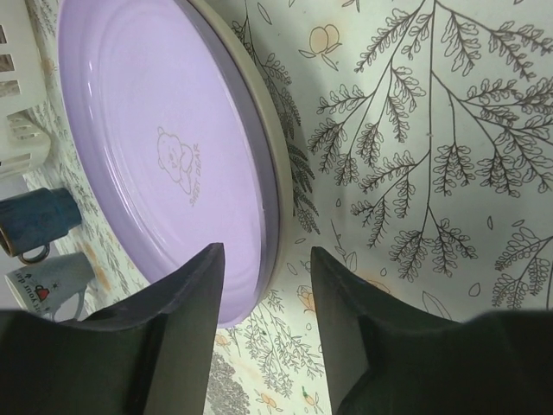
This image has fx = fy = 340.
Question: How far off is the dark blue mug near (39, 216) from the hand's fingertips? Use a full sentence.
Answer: The dark blue mug near (39, 216) lies roughly 346 millimeters from the fingertips.

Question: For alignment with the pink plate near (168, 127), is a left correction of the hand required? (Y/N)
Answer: Y

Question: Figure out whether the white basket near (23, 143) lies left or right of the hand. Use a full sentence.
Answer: In this image, the white basket near (23, 143) sits on the gripper's left.

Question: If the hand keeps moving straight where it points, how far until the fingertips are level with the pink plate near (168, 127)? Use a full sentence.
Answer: Moving straight along its axis, the tool tip reaches the level of the pink plate near (168, 127) after 88 millimeters.

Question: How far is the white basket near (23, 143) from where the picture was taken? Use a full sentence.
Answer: From the lens, the white basket near (23, 143) is about 339 millimeters away.

